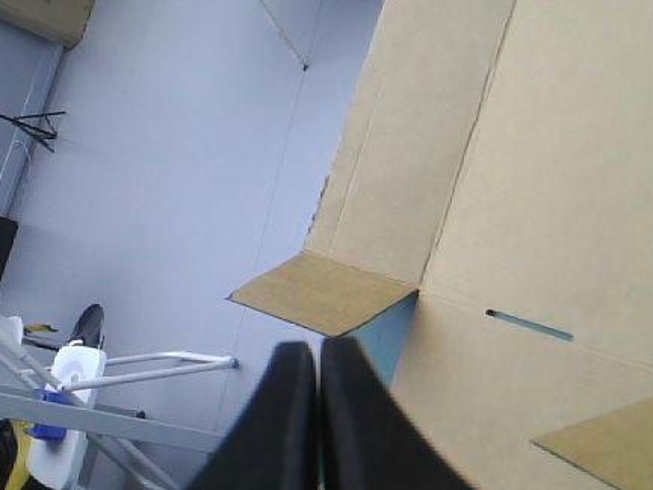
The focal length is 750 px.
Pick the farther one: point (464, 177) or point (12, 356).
That's point (12, 356).

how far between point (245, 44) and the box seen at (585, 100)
Estimated: 9.6 feet.

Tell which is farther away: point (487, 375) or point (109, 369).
That would be point (109, 369).

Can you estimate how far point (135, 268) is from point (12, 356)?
It comes to 4.2 feet.

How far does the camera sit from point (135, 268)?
Depth: 11.2 feet.

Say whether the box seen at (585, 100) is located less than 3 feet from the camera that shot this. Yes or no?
Yes

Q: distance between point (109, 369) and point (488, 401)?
approx 8.8 feet

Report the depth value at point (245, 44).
That's 10.5 feet.

